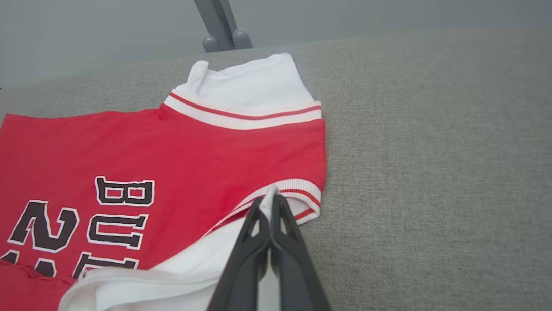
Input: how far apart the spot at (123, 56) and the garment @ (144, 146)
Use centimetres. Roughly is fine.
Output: 60cm
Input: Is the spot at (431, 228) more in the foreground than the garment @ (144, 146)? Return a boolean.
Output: true
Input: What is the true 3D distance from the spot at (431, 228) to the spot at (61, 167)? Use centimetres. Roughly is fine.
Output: 32cm
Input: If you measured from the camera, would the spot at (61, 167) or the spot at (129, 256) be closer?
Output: the spot at (129, 256)
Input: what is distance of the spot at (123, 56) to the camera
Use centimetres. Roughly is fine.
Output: 68cm
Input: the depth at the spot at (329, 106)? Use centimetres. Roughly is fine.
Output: 22cm
